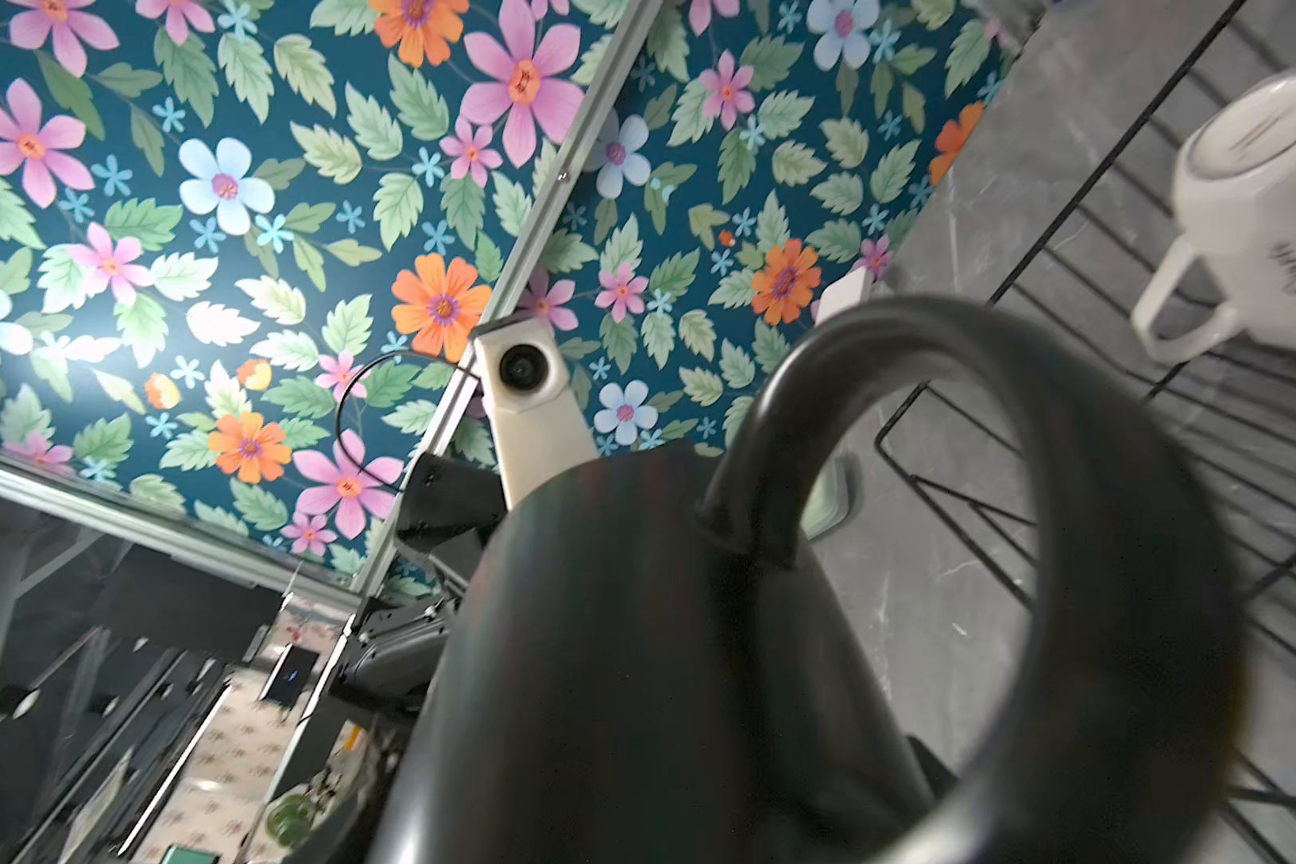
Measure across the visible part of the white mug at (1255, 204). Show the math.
Actual size ≈ 11.7 cm
Edges: (1255, 87), (1255, 339)
Size in the image = 339 − 87 = 252 px
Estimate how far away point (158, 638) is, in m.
0.769
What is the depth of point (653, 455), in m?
0.103
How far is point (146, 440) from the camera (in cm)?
64.5
